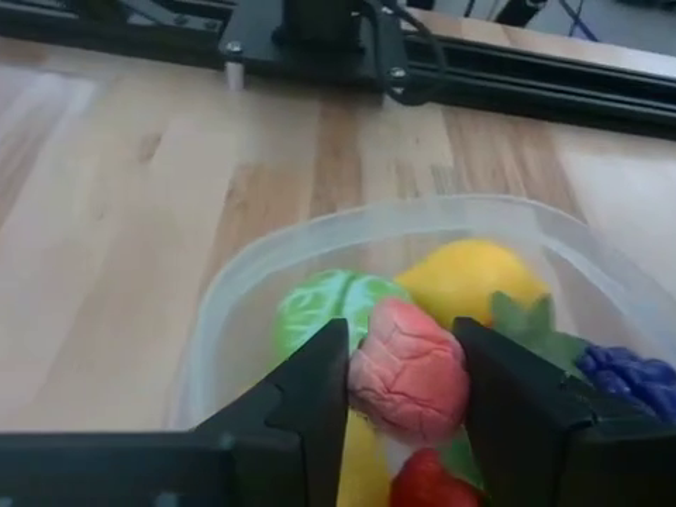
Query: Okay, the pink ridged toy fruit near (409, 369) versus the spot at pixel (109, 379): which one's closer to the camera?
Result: The pink ridged toy fruit near (409, 369).
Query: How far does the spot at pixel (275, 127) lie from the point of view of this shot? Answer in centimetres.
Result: 28.2 cm.
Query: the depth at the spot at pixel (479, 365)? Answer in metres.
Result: 0.086 m.
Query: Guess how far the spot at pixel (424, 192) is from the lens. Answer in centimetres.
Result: 26.2 cm.
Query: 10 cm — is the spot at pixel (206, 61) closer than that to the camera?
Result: No.
